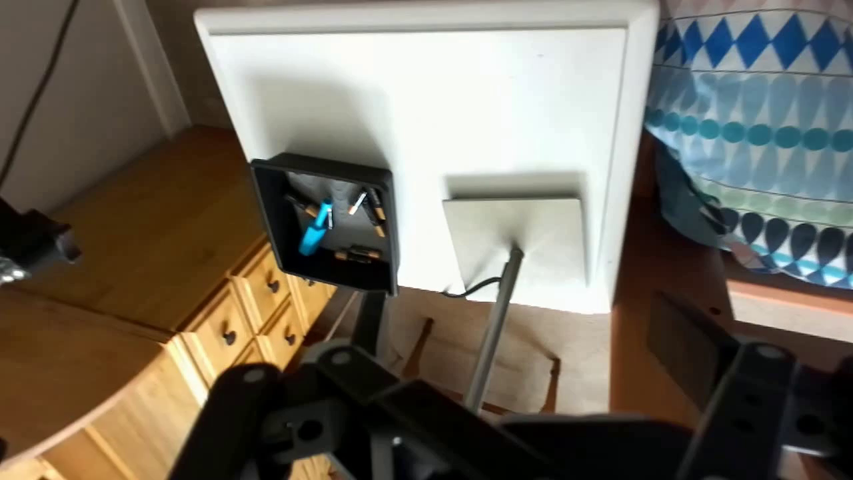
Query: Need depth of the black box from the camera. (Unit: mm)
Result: Somewhere near 662 mm.
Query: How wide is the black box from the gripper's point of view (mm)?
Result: I'd estimate 171 mm.
